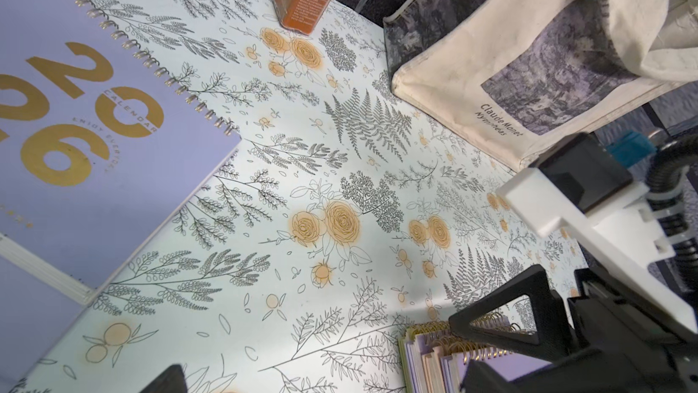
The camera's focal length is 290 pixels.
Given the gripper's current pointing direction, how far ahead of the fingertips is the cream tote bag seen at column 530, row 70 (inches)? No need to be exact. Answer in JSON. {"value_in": 14}
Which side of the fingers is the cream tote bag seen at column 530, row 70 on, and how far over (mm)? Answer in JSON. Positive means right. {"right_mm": 269}
